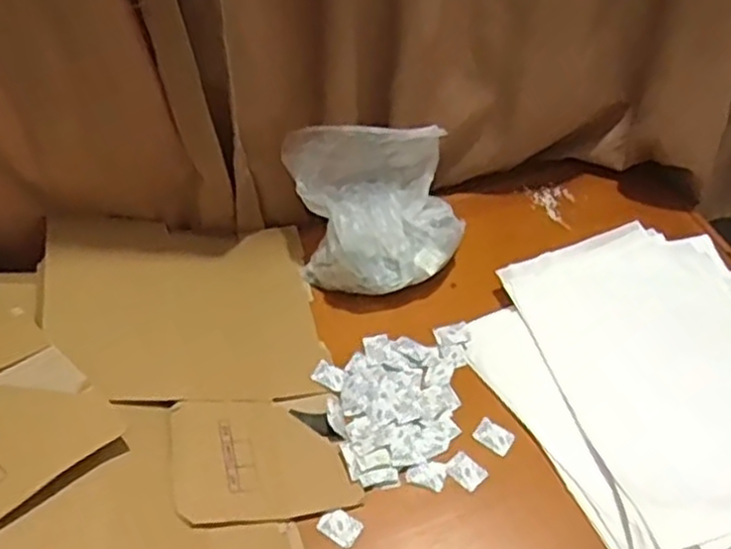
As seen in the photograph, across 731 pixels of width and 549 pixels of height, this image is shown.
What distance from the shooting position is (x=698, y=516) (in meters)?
0.705

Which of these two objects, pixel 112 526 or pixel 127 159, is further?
pixel 127 159

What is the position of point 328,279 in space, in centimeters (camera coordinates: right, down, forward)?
(-4.6, 0.7, 91.6)

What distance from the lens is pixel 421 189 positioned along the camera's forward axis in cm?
93.3

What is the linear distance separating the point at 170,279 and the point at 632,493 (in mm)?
561

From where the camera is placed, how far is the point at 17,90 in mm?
729

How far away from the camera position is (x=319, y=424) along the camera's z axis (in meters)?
0.805

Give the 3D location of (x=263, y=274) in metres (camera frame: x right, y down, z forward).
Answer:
(-0.127, -0.001, 0.928)

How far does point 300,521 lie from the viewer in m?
0.737

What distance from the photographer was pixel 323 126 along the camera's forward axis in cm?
86.0

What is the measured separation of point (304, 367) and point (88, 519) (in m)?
0.289

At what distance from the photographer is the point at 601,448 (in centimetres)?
77.4

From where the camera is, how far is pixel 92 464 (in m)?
0.685

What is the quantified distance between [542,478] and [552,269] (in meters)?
0.267

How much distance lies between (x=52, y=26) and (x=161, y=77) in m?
0.109

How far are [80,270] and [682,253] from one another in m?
0.742

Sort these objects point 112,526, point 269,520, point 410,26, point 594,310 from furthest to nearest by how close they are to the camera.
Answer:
point 594,310 → point 410,26 → point 269,520 → point 112,526

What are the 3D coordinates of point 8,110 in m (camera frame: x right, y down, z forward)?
(-0.358, -0.164, 0.742)

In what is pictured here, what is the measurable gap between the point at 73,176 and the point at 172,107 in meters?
0.158

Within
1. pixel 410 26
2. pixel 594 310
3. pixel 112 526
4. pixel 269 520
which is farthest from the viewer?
pixel 594 310

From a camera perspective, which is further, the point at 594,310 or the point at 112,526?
the point at 594,310

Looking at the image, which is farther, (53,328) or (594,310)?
(594,310)

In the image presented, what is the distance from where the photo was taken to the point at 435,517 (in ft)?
2.454
